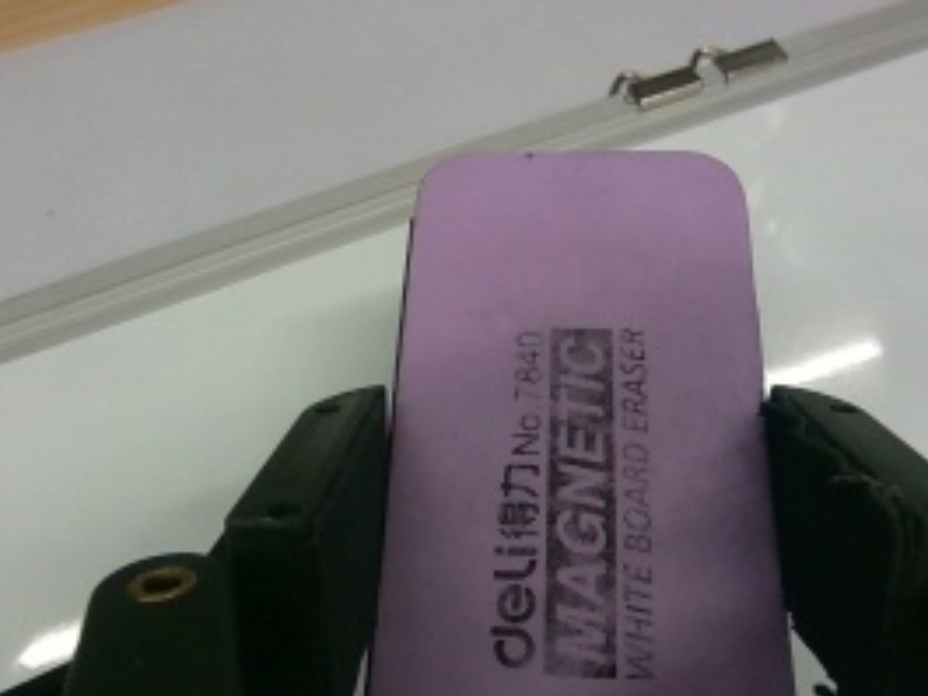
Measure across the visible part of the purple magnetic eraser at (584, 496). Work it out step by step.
True span ~ 4.4 cm
Endpoints: (390, 496), (768, 496)
Apparent span = 768 - 390 = 378 px
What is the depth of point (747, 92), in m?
0.20
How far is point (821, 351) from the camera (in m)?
0.17
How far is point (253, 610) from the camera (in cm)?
7.1
